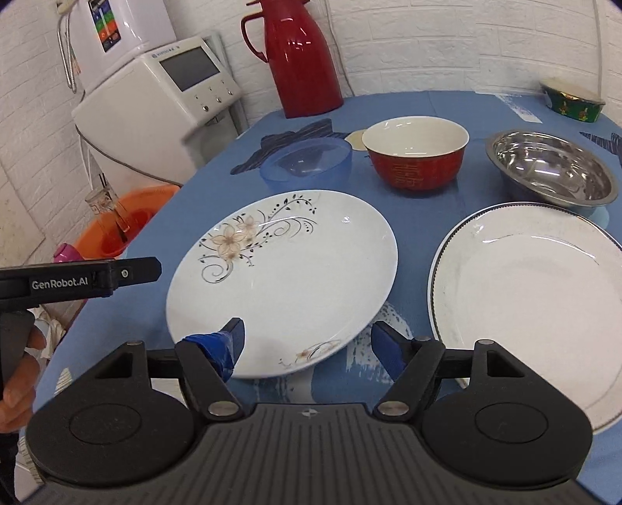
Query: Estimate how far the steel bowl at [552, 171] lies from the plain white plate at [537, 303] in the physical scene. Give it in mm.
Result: 168
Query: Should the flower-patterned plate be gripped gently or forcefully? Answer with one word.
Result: Gently
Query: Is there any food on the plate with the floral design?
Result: No, it's empty.
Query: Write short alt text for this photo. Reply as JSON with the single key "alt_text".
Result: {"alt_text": "A black gripper in front of plates and bowls on a blue-covered table, with a white brick wall behind."}
